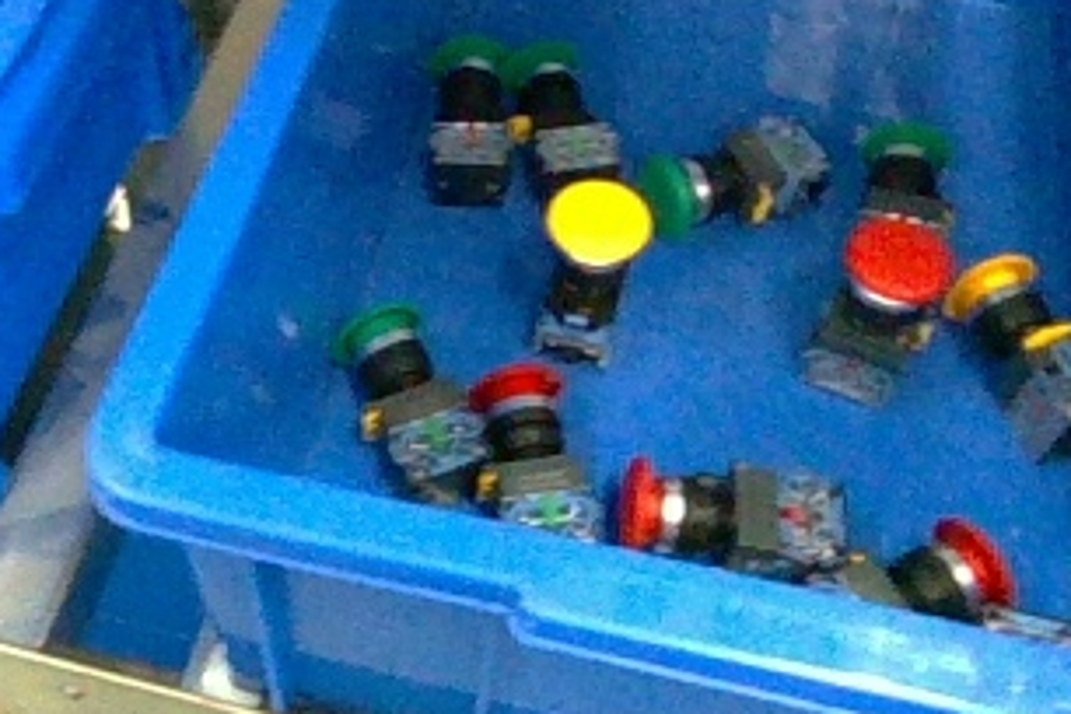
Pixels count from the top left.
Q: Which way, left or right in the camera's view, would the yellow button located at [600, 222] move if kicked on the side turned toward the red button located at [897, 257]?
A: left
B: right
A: A
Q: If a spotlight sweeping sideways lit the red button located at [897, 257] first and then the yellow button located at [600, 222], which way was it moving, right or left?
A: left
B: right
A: A
